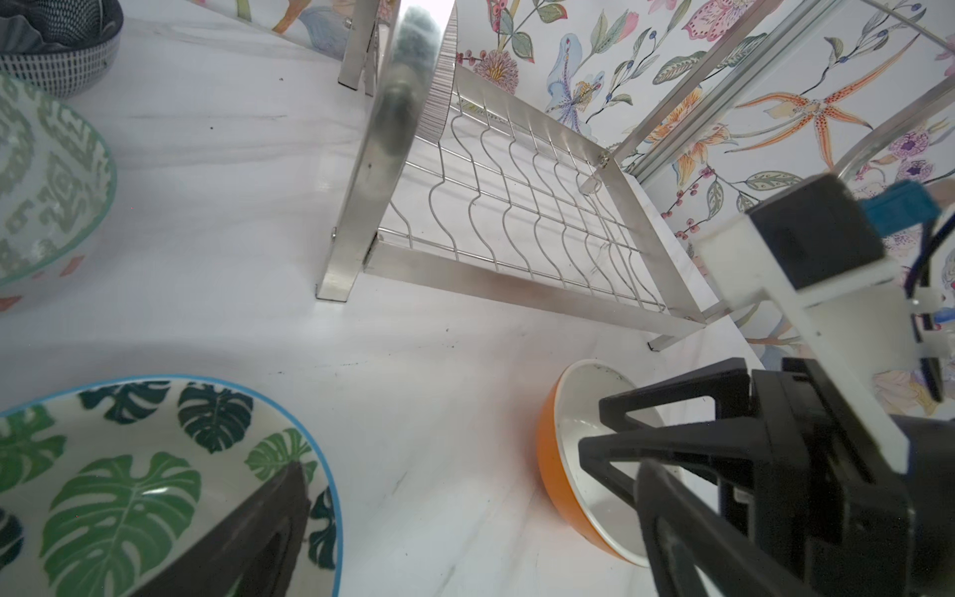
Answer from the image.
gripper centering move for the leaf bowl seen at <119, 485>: 13.8 centimetres to the left, 3.5 centimetres down
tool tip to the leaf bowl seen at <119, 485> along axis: 2.5 centimetres
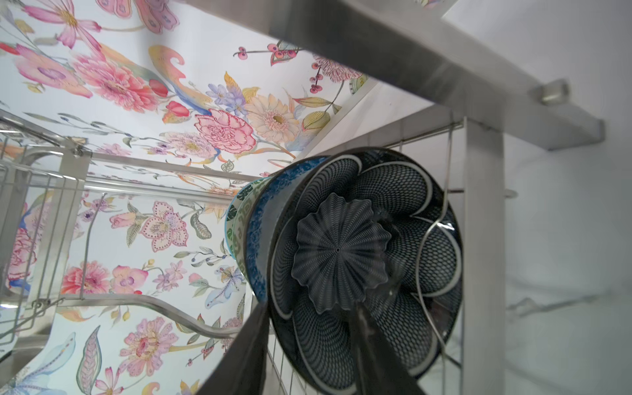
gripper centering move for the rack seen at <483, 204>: 7.7 centimetres to the right, 3.9 centimetres up
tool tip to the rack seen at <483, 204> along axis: 1.9 centimetres
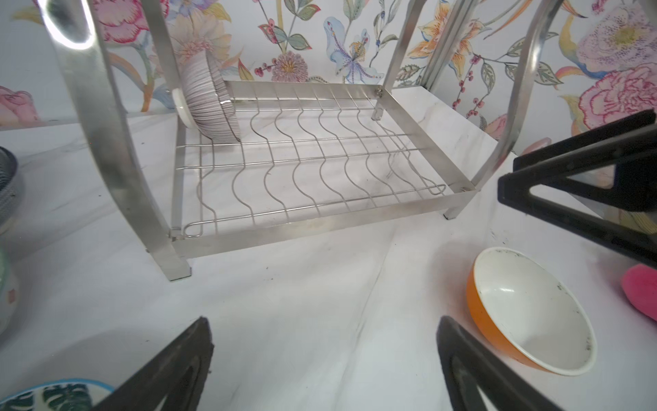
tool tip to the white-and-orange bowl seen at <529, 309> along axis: 13.1 centimetres
